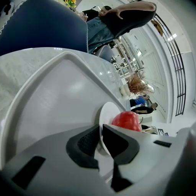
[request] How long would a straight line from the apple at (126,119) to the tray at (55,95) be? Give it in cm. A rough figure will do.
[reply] The apple at (126,119) and the tray at (55,95) sit about 15 cm from each other.
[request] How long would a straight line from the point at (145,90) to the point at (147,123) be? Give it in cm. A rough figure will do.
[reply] The point at (145,90) and the point at (147,123) sit about 389 cm from each other.
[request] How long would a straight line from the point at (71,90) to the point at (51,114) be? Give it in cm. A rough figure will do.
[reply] The point at (71,90) and the point at (51,114) sit about 5 cm from each other.
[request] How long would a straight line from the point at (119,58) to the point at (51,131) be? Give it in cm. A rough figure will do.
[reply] The point at (119,58) and the point at (51,131) sit about 258 cm from each other.
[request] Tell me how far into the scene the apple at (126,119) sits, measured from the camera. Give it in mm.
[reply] In camera coordinates, the apple at (126,119) has a depth of 119 mm.
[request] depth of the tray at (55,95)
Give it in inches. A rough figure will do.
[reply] The camera is separated from the tray at (55,95) by 3 in.
